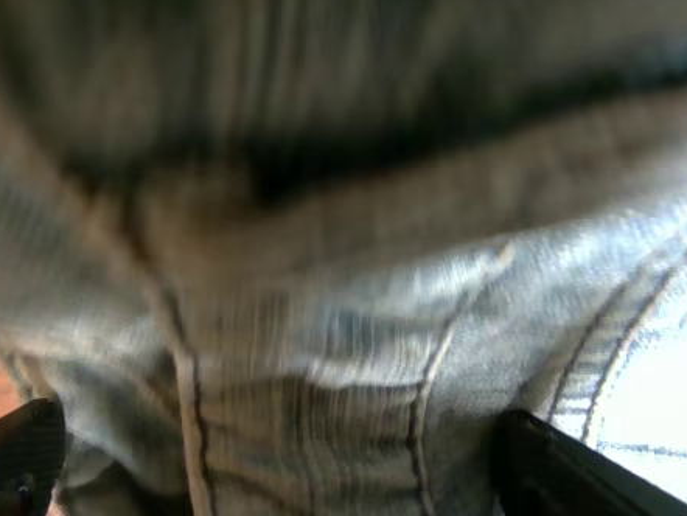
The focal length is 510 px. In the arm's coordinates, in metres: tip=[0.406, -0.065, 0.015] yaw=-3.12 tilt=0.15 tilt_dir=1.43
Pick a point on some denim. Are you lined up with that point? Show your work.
Denim: pixel (283, 350)
Going straight down, the gripper lands at: (280, 368)
Gap right in the picture ≈ 0.000 m
Gap up in the picture ≈ 0.004 m
Picture right, in the arm's axes = (cos(yaw), sin(yaw)) = (cos(-3.12), sin(-3.12)) = (-1.000, -0.022)
Picture up, in the arm's axes = (-sin(yaw), cos(yaw)) = (0.022, -1.000)
Move = gap right × picture right + gap up × picture up = 0.000 × (-1.000, -0.022) + 0.004 × (0.022, -1.000) = (0.000, -0.004) m
Target = tip + move = (0.406, -0.065) + (0.000, -0.004) = (0.406, -0.069) m
Length of the move = √(0.000² + (-0.004)²) = 0.004 m
Lined up (within 0.02 m)? 0.004 < 0.02, so yes
